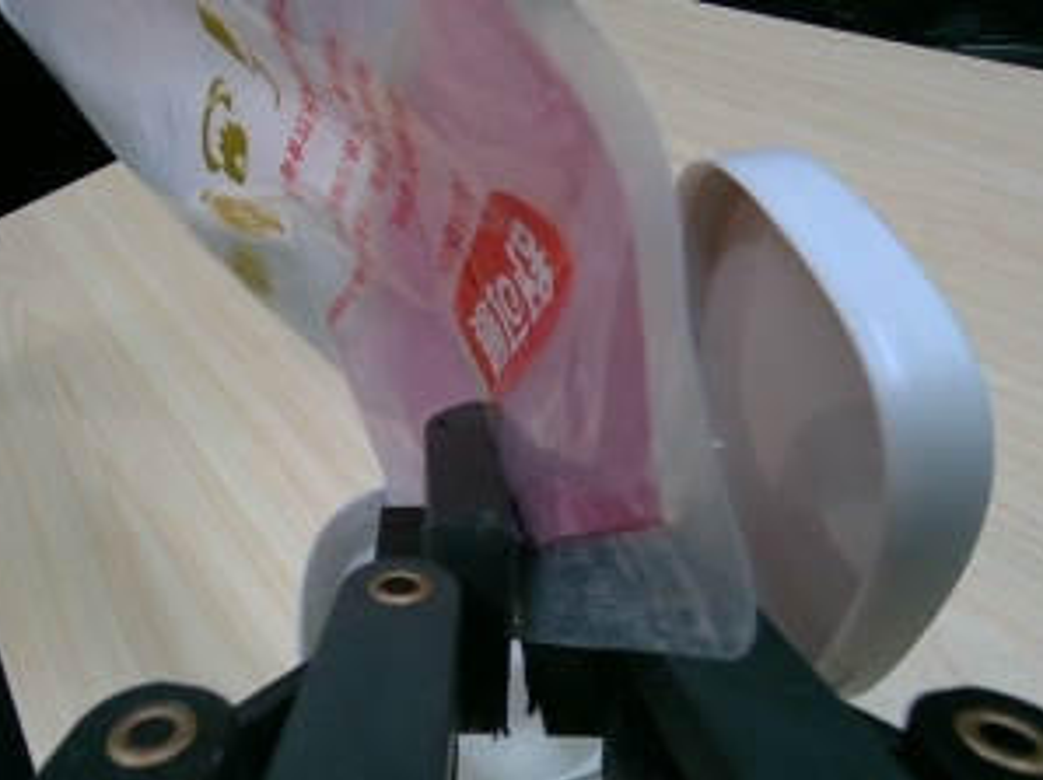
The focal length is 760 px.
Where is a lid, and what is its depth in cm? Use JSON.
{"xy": [848, 403], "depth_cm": 9.1}
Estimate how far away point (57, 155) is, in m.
1.10
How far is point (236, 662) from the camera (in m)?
0.27
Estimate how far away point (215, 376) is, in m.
0.38
